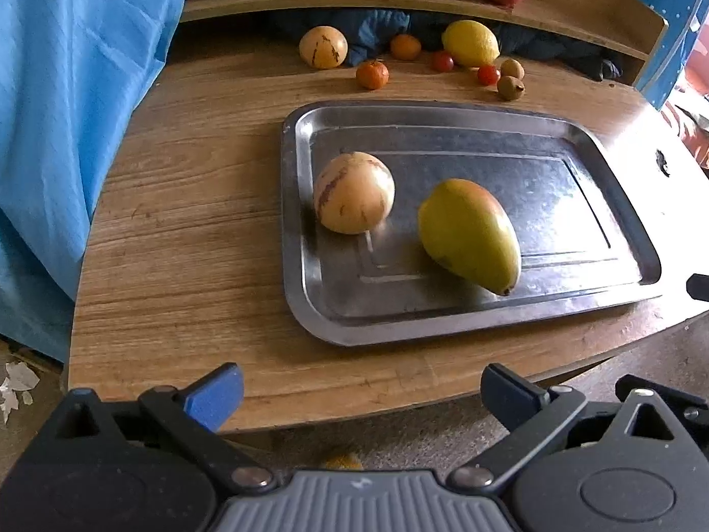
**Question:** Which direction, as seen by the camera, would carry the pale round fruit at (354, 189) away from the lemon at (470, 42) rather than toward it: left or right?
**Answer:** left

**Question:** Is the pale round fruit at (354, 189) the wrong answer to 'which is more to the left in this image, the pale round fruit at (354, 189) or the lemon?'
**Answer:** no

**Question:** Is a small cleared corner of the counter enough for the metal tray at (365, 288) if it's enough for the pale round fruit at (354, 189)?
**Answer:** no

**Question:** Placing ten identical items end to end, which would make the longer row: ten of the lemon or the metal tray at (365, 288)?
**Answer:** the metal tray

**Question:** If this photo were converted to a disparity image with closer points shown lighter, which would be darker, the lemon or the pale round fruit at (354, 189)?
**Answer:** the lemon

